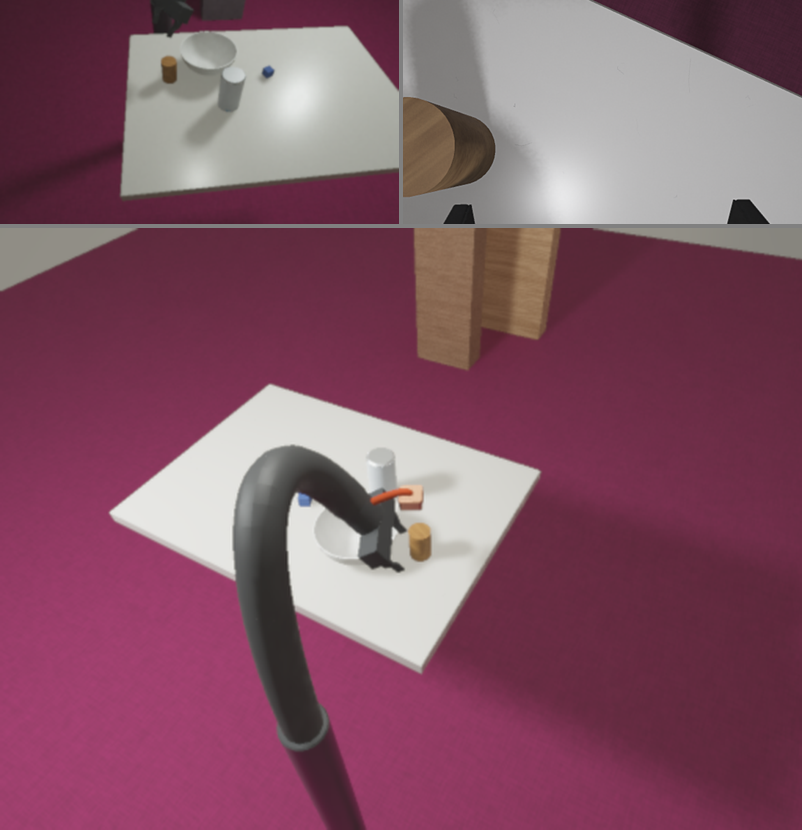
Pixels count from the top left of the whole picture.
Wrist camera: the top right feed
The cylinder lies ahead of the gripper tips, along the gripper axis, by 2 in.
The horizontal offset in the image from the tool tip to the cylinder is 3 in left.
